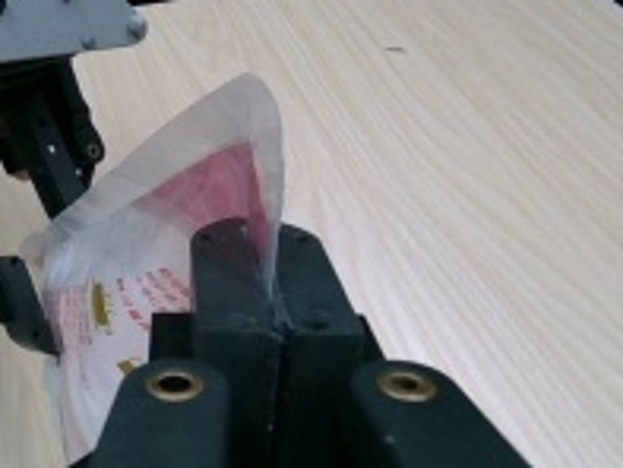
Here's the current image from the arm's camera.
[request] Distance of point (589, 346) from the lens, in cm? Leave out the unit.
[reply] 38.4
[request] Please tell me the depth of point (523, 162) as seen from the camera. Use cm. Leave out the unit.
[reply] 47.3
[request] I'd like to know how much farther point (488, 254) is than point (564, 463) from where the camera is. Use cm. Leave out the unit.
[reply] 7.7
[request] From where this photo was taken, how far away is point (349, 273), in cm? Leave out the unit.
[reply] 38.9
